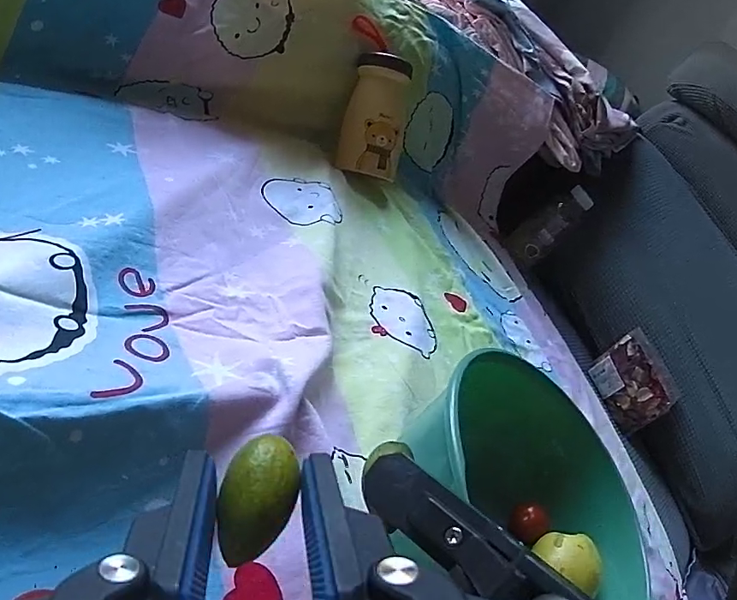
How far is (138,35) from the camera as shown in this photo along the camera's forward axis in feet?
1.317

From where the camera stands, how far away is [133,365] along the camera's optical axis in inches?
8.50

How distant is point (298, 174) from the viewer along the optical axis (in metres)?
0.478

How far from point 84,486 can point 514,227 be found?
29.73 inches

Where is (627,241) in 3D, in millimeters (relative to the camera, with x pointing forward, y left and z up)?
(774, -422, 98)

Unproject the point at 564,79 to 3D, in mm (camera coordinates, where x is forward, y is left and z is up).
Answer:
(731, -318, 340)

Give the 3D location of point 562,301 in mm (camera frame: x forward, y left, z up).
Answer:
(811, -316, 2)

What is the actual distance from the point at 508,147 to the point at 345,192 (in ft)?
1.130

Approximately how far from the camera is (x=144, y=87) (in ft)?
1.409

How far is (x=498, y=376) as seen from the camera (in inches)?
12.79

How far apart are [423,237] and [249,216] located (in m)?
0.233

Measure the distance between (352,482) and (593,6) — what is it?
149.3 cm

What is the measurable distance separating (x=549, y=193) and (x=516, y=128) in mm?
125

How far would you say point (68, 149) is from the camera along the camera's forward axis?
0.314 meters

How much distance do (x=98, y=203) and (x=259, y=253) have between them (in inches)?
4.67

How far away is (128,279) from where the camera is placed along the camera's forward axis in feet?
0.876

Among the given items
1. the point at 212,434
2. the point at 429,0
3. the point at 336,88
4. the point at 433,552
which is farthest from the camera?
the point at 429,0

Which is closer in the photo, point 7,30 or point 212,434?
point 212,434

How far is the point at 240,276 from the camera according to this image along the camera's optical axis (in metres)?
0.330

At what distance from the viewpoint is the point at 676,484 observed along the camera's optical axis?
66.4 cm

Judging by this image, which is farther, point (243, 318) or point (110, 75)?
point (110, 75)

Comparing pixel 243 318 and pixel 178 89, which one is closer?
pixel 243 318

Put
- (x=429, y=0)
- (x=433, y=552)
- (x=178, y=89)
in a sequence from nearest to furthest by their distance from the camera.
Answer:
(x=433, y=552), (x=178, y=89), (x=429, y=0)
